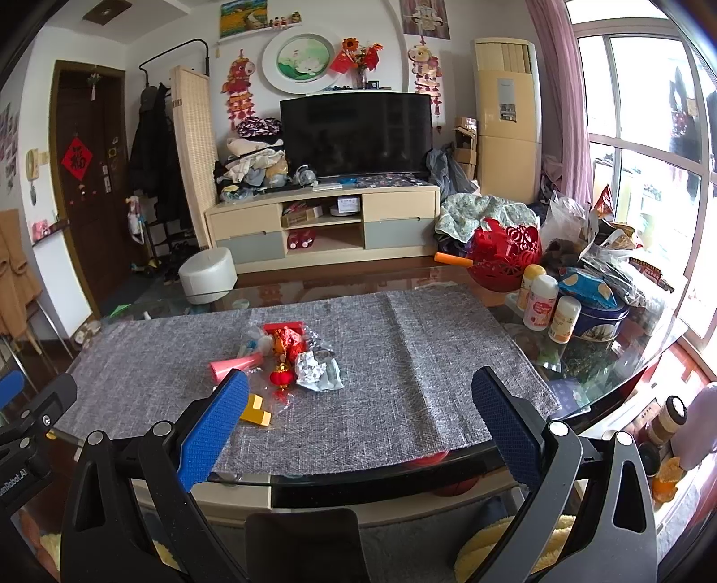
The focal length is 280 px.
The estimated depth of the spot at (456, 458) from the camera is 0.28 metres.
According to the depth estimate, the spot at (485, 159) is 1.66 metres from the camera.
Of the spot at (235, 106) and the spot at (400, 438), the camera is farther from the spot at (235, 106).
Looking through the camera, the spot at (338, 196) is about 1.63 metres away.
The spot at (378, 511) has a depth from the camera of 0.47 metres.
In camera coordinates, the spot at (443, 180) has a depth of 1.68 metres.
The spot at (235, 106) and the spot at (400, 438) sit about 2.31 metres from each other.
